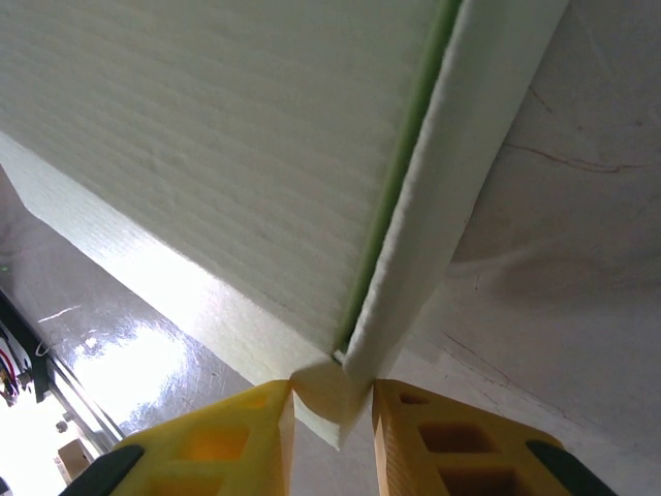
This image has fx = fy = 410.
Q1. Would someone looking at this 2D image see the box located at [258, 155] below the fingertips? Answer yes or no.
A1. No.

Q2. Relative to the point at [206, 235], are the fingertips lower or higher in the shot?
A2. Lower.

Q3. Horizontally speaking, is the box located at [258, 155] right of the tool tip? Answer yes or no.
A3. No.

